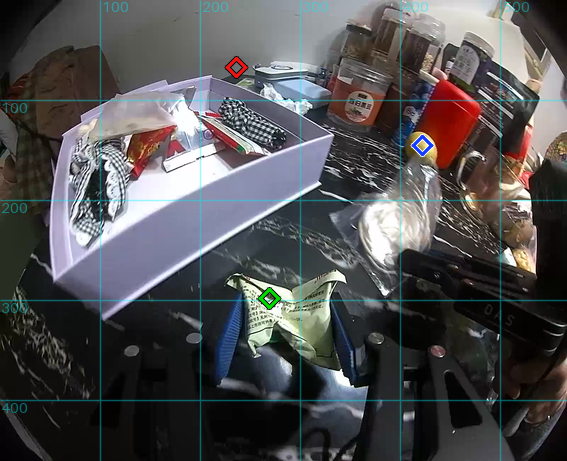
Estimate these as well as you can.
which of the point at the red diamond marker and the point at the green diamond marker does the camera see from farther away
the point at the red diamond marker
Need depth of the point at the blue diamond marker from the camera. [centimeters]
24.4 centimeters
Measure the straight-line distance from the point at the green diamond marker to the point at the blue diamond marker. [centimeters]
29.8 centimeters
